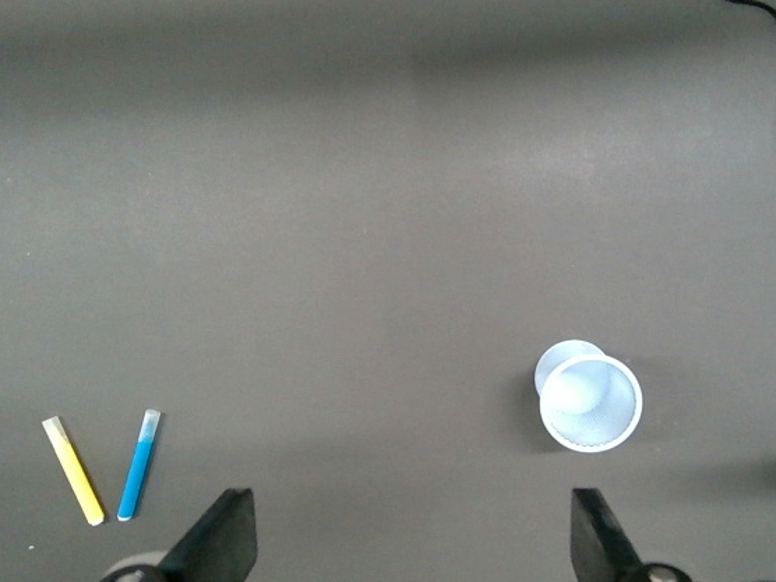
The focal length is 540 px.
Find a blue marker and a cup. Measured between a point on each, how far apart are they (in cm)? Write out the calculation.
Blue marker: pixel (150, 420), depth ≈ 60.1 cm
Cup: pixel (591, 392), depth ≈ 56.0 cm
Offset across the image ≈ 48.2 cm
Depth offset = 60.1 − 56.0 = 4.1 cm
Total distance = √(offset across the image² + depth offset²) = √(48.2² + 4.1²) = 48.4 cm
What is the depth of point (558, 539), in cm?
59.5
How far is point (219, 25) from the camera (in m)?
0.56
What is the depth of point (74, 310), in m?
0.59
